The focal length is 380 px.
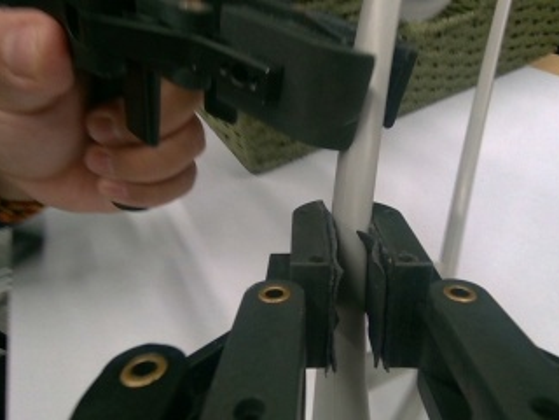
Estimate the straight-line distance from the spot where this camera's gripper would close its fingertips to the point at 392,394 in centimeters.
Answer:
9.7

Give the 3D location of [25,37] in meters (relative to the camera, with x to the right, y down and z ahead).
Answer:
(-0.077, -0.052, 0.121)

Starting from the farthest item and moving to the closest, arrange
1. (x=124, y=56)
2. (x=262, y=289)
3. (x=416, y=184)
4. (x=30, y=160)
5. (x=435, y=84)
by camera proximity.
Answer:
(x=435, y=84) → (x=416, y=184) → (x=30, y=160) → (x=124, y=56) → (x=262, y=289)

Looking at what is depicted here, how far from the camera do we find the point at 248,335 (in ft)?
0.195

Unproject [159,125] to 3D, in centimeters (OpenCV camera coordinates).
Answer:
(-4.2, -3.0, 13.7)

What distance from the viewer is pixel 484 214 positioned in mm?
234

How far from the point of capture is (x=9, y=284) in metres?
0.242

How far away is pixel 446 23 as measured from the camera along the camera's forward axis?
11.81 inches

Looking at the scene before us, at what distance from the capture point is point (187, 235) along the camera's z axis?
10.01 inches

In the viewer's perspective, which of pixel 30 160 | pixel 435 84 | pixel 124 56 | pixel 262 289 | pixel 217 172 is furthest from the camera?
pixel 435 84

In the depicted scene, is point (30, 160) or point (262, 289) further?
point (30, 160)

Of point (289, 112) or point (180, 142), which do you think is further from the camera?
point (180, 142)

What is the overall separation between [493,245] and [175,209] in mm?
210

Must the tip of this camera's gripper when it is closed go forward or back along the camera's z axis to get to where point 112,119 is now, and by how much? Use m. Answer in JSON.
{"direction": "forward", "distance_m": 0.041}

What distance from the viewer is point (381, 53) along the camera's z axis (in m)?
0.095

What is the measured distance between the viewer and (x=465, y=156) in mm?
263

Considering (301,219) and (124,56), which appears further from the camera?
(124,56)

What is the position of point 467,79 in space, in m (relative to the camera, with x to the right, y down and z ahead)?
(0.179, -0.124, 0.347)

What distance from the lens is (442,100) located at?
0.348m

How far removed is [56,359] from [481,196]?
0.873 ft

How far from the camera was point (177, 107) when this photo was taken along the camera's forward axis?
0.151 m

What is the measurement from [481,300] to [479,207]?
20.0 cm

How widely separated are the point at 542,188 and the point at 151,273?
0.860 ft

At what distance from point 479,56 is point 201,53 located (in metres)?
0.321

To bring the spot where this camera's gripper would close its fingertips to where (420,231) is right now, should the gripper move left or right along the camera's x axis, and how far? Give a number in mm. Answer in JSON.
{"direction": "right", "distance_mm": 70}

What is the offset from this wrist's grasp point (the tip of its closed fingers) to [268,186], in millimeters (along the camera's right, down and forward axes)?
(-26, -26, 171)

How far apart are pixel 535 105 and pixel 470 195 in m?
0.150
